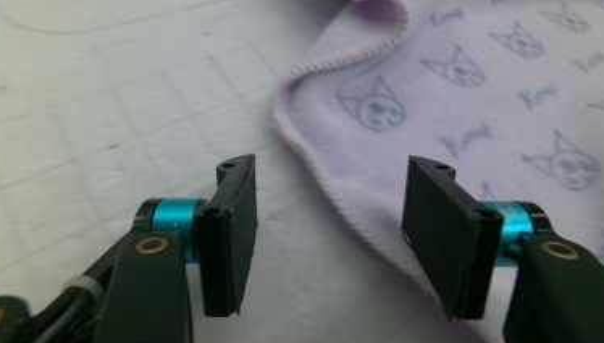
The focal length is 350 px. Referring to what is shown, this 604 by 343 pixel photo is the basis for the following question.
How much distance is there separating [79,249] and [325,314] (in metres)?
0.07

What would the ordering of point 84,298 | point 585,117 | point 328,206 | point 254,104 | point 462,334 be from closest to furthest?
point 84,298, point 462,334, point 328,206, point 254,104, point 585,117

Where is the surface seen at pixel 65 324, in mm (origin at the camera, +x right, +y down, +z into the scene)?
(-38, 25, 56)

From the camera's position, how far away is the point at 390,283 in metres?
0.11

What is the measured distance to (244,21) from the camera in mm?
158

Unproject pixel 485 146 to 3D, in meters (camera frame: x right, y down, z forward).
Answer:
(0.073, -0.010, 0.139)

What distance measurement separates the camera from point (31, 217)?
97 mm

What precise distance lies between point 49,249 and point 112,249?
0.04 metres

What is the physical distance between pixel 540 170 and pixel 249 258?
0.12 meters

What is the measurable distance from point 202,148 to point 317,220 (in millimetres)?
46

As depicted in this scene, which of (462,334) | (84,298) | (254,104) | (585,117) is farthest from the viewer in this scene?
(585,117)

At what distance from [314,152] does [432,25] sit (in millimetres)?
112

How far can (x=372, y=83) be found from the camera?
5.59 inches

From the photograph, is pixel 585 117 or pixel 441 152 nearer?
pixel 441 152

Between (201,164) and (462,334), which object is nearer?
(462,334)

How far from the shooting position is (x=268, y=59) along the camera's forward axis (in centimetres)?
14.8

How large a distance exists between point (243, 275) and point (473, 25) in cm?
19.0

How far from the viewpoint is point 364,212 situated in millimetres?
99

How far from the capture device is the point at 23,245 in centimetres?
9.3

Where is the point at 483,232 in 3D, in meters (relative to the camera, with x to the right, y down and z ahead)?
(0.035, 0.012, 0.067)

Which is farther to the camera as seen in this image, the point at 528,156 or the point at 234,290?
the point at 528,156

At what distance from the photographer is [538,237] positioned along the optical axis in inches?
2.67

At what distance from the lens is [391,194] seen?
107 mm
